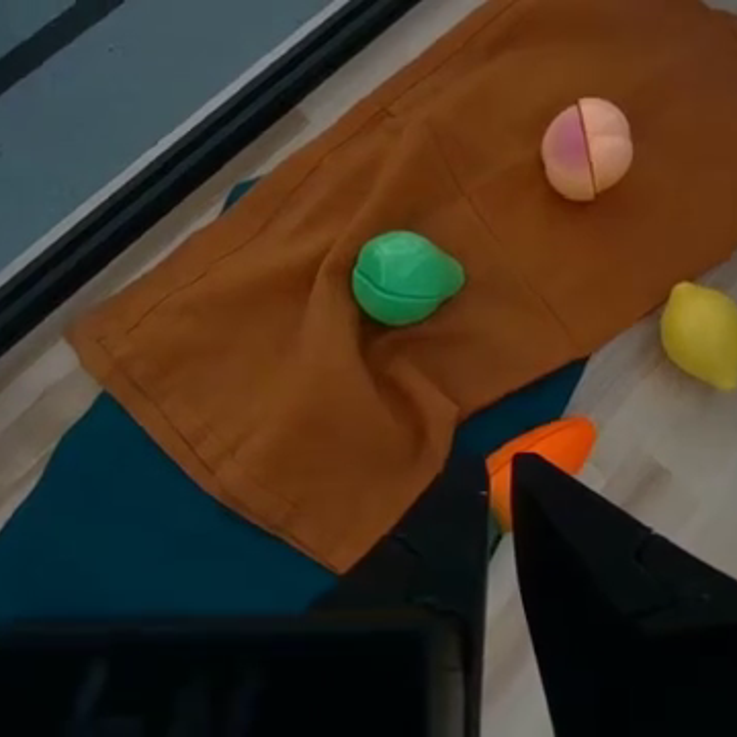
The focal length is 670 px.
- Sweeping right in the camera image, does the gripper travel away from or toward the lemon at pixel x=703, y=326?
- toward
- Shifting the lemon which way, right or left in the camera view, would widen the horizontal gap between it and the green fruit at pixel x=406, y=273?
- right
